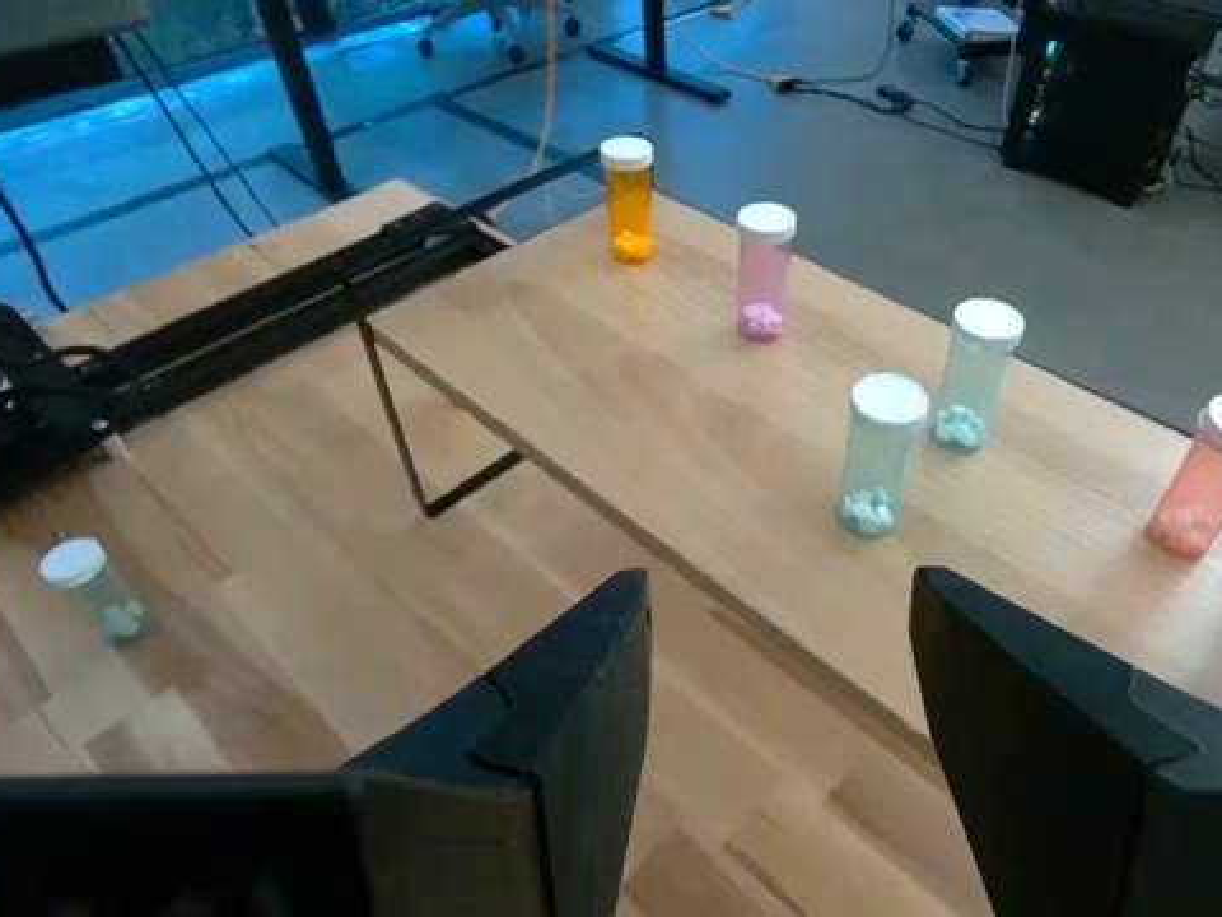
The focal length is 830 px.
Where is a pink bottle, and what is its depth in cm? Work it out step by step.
Pixel: (765, 271)
Edges: (766, 202), (766, 342)
Size in the image = 342 - 202 = 140 px
Physical size ≈ 6.6 cm
Distance from the camera = focal length * physical size / size in the image = 830 * 6.6 / 140 = 39.1 cm
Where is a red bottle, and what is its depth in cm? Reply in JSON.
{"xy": [1218, 472], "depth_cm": 28.6}
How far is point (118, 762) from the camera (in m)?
0.405
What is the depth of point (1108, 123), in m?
2.504
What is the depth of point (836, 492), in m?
0.336
